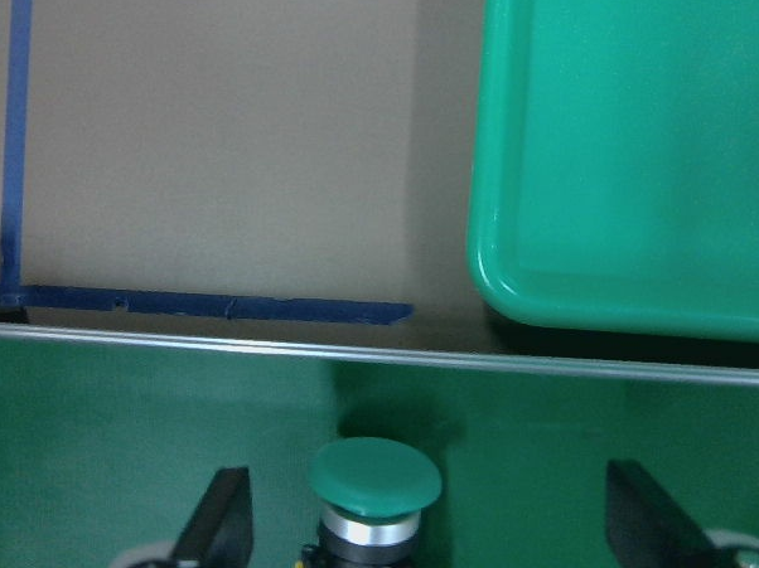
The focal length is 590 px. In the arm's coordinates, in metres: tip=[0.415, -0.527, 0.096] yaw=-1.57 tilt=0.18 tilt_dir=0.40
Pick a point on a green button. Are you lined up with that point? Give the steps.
Green button: pixel (368, 476)
Spot straight below the gripper: (424, 449)
Error right in the picture ≈ -0.017 m
Error up in the picture ≈ -0.007 m
Picture right, in the arm's axes = (cos(yaw), sin(yaw)) = (cos(-1.57), sin(-1.57)) = (0.001, -1.000)
Picture up, in the arm's axes = (-sin(yaw), cos(yaw)) = (1.000, 0.001)
Move = error right * picture right + error up * picture up = -0.017 * (0.001, -1.000) + (-0.007) * (1.000, 0.001) = (-0.007, 0.017) m
New position = tip + move = (0.415, -0.527) + (-0.007, 0.017) = (0.408, -0.510) m
Length of the move = sqrt((-0.007)^2 + 0.017^2) = 0.018 m
Lined up (within 0.02 m)? 0.018 < 0.02, so yes
